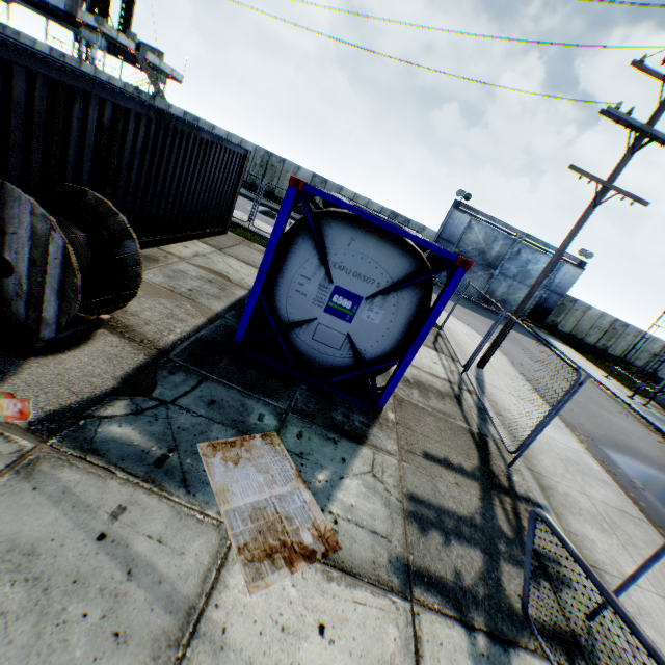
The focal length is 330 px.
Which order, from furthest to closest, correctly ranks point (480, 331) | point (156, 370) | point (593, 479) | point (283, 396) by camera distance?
point (480, 331) → point (593, 479) → point (283, 396) → point (156, 370)

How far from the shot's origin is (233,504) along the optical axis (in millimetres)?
3396

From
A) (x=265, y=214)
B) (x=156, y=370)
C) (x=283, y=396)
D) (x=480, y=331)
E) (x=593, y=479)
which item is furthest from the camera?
(x=265, y=214)

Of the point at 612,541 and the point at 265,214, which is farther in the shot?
the point at 265,214

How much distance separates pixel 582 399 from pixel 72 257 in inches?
686

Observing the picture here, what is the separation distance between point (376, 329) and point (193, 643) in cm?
425

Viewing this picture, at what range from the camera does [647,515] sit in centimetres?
740

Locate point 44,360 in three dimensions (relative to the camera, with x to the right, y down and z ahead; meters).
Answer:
(-3.45, 0.33, 3.98)

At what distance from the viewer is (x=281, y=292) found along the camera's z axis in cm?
559

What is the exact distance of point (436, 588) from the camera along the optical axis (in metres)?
3.53

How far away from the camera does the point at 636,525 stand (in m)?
6.43

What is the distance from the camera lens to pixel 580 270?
86.5ft

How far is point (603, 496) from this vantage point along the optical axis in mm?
6891

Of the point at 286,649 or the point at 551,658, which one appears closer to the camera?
the point at 286,649

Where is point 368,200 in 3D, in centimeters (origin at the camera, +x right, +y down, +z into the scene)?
(286, -1056, 2652)

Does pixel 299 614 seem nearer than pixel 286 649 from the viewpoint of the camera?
No

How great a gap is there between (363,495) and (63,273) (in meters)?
4.32

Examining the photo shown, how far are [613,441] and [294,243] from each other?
12.4 meters

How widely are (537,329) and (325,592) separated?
2961 cm

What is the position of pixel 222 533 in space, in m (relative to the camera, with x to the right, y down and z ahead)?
(-1.02, 1.88, 3.11)

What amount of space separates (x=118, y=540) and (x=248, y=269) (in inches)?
322

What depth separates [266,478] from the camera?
3.84 metres

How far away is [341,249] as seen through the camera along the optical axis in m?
5.19
